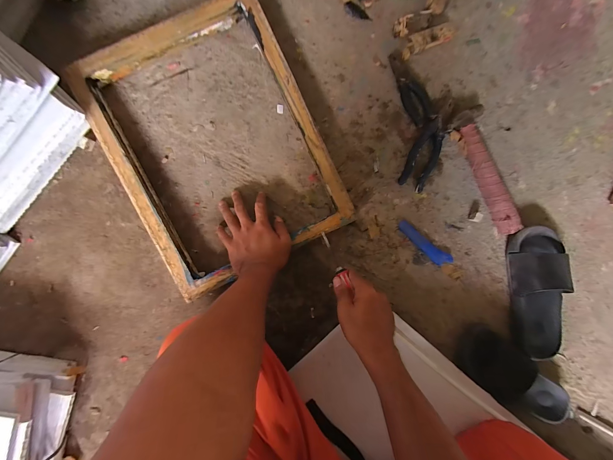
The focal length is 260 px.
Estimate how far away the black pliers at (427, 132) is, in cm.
51.7
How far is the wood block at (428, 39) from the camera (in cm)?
50.6
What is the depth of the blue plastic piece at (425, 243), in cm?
54.2
